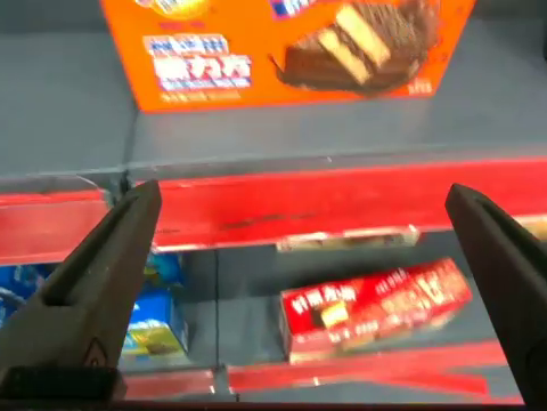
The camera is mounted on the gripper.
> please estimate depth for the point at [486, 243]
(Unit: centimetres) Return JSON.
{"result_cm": 9.9}
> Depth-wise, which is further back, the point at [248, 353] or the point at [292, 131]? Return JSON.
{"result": "point at [248, 353]"}
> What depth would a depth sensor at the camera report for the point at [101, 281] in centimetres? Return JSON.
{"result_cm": 8.2}
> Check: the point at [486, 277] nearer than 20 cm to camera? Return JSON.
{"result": true}
